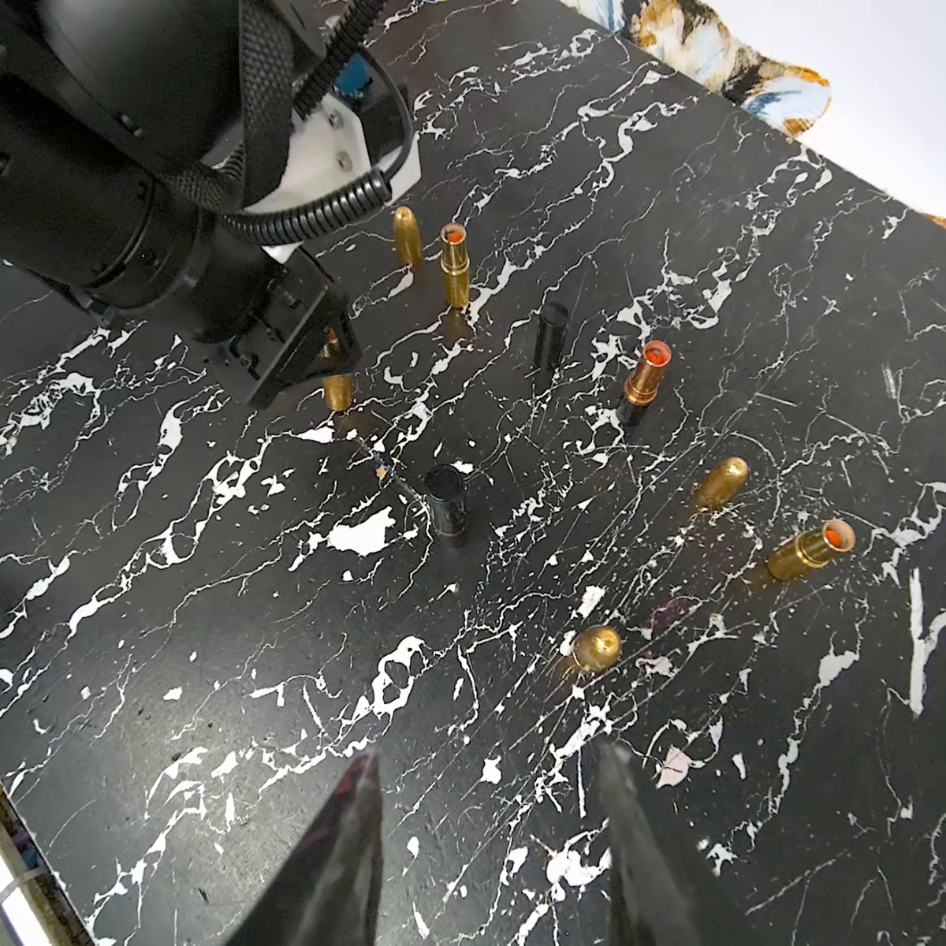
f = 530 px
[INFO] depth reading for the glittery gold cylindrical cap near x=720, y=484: 12.6 in.
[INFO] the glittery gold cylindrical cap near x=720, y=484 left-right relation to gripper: Right.
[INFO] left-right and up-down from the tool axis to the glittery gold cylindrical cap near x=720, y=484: 5.3 in to the right, 2.3 in down.
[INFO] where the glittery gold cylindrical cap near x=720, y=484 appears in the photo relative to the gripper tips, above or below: Above.
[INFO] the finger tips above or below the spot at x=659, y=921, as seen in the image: Above.
